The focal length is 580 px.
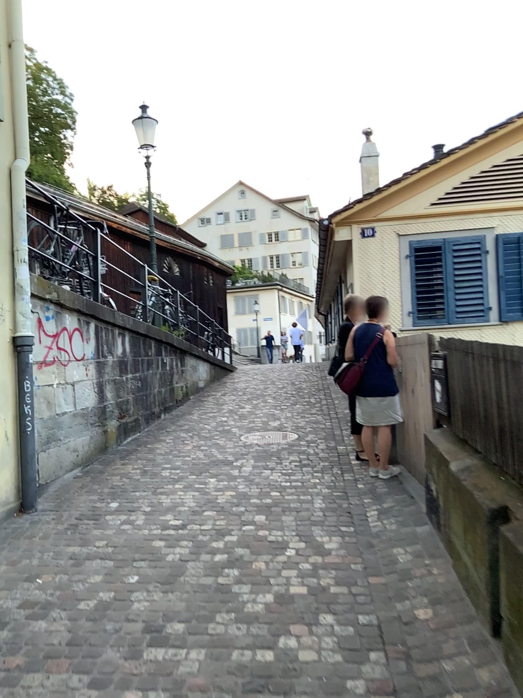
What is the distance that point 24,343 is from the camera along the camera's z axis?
4.54m

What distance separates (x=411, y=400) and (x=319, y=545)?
57.2 inches

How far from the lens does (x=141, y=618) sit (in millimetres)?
2803

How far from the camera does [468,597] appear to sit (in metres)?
2.77

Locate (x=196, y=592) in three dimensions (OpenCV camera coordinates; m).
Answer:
(-0.34, 1.32, 3.06)

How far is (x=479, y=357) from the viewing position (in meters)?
2.88

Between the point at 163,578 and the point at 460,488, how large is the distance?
5.52 feet

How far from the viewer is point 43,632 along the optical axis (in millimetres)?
2689

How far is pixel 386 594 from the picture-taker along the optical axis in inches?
116

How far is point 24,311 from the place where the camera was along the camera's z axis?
4555mm

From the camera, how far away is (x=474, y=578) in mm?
2639

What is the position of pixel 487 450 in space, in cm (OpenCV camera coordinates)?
(113, 54, 288)

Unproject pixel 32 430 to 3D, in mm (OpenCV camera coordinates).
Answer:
(-1836, 720, 4664)

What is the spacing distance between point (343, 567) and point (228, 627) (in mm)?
854

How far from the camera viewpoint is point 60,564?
3.44 m
